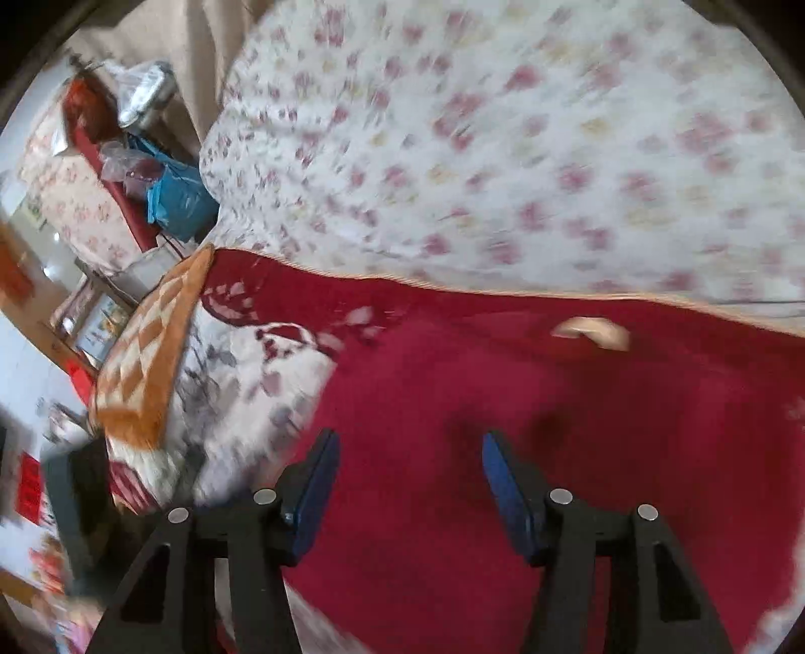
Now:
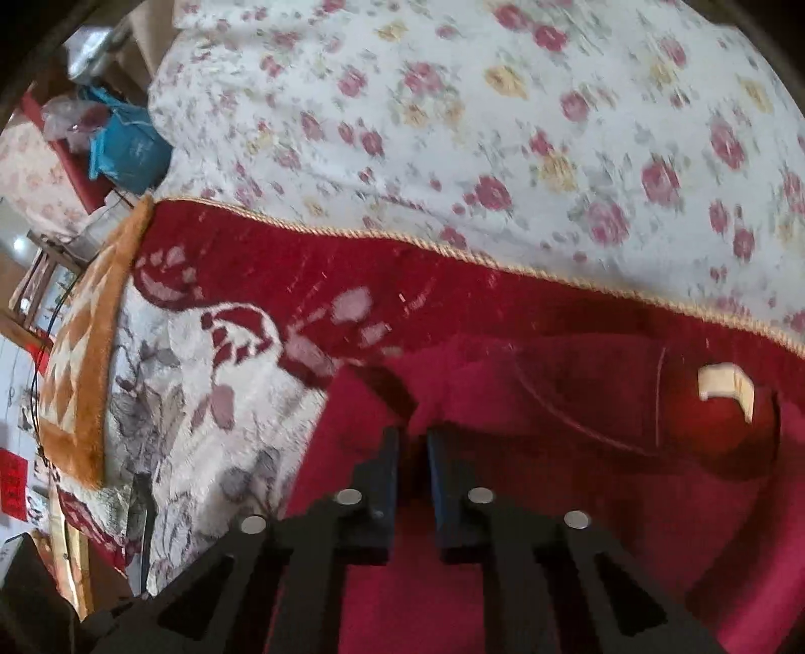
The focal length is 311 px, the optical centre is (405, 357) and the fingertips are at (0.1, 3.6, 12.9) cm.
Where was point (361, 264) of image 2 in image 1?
[364, 294]
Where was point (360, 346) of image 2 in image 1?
[364, 337]
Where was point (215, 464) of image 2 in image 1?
[264, 418]
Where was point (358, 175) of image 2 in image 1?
[362, 239]
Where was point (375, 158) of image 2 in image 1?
[372, 228]
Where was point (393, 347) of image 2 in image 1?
[381, 336]
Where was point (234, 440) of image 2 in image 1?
[279, 401]
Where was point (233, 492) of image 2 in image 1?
[276, 435]
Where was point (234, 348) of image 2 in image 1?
[280, 350]
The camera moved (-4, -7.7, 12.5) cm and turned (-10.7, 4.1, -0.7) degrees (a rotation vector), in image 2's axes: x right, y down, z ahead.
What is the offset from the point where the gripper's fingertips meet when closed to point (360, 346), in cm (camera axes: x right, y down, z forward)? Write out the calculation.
Match in image 1: (364, 337)
Lens distortion: small
Without the rotation = (364, 337) rotated by (10.7, -4.1, 0.7) degrees = (340, 276)
Shift in y = 276 − 346 = -70 px
Pixels from centre = 276 − 357 = -81 px
Depth = (focal length × move down − pixels from centre × move ahead) / shift = (311 × (-7.7) − (-81) × 12.5) / (-70) = (-2394.7 − (-1012.5)) / (-70) = -1382.2 / (-70) = 19.7 cm
Right of the camera = (x − centre x) × depth / focal length = (360 − 405) × 19.7 / 311 = -2.9 cm
Down from the camera = (y − centre y) × depth / focal length = (346 − 357) × 19.7 / 311 = -0.7 cm
From the fingertips = (right, down, depth) − fingertips = (-2.9, -0.7, 19.7) − (0.1, 3.6, 12.9) = (-3.0, -4.3, 6.8) cm
Between the fingers? no
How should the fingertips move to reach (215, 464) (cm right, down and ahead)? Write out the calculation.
Match in image 1: (264, 418)
Lens distortion: too large to triangulate
Depth ≈ 19.0 cm
Right of the camera ≈ -14.1 cm
Down from the camera ≈ 8.0 cm
From the fingertips = (right, down, depth) − fingertips = (-14.1, 8.0, 19.0) − (0.1, 3.6, 12.9) = (-14.2, 4.4, 6.1) cm
Between the fingers? no
